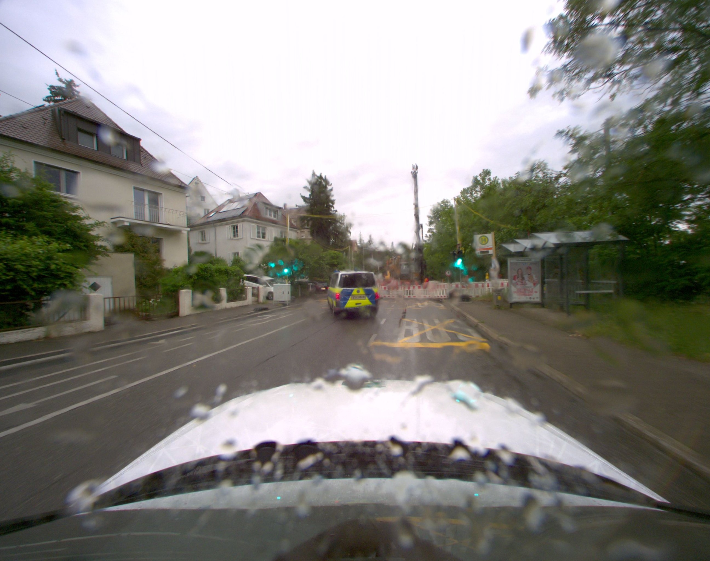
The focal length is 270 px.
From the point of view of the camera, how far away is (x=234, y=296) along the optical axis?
1531cm

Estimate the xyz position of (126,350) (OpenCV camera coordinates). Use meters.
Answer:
(-5.43, 1.65, 6.17)

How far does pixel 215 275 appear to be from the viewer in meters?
14.3

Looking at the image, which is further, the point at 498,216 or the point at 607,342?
the point at 498,216

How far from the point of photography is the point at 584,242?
24.0 feet

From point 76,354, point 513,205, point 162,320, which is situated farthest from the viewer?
point 162,320

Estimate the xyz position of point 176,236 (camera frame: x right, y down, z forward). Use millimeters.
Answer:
(-12830, -2896, 18548)

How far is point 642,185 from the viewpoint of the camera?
6255 millimetres

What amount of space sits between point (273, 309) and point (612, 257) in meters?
15.1

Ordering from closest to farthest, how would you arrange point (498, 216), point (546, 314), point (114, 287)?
1. point (546, 314)
2. point (114, 287)
3. point (498, 216)

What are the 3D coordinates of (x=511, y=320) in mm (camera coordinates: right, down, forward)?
(4933, 1319, 8635)

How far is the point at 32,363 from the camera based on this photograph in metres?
5.16

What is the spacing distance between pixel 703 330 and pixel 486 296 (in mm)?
9990

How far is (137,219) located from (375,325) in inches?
624

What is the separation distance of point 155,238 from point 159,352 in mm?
15432

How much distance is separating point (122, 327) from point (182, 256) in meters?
10.7

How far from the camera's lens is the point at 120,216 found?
1553cm

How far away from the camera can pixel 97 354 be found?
233 inches

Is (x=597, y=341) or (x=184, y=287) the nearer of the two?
(x=597, y=341)

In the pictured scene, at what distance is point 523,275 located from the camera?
38.4 ft

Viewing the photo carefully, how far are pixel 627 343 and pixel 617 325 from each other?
2.59ft

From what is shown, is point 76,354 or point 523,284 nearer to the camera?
point 76,354

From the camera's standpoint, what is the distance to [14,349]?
648 cm
